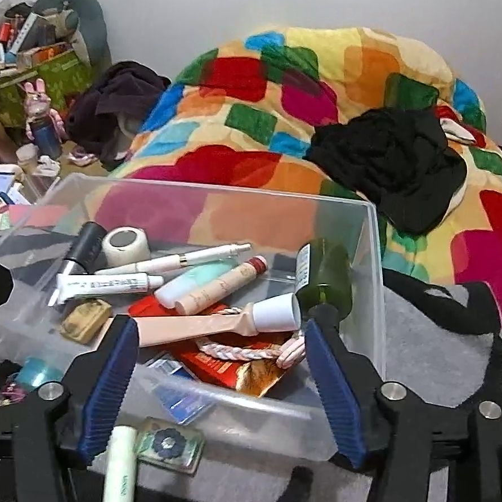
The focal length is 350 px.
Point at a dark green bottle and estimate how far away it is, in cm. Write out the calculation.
Location: (324, 266)
Edges: (295, 278), (350, 278)
Span in pixels = 350 - 295 = 55 px
True span ≈ 3.8 cm
Distance from the camera = focal length * true span / span in pixels = 350 * 3.8 / 55 = 24.2 cm
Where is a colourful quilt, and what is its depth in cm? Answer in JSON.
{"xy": [240, 116], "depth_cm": 67.6}
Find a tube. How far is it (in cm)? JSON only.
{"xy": [114, 482], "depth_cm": 14.4}
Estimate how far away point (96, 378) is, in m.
0.080
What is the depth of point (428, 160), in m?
0.552
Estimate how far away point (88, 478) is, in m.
0.156
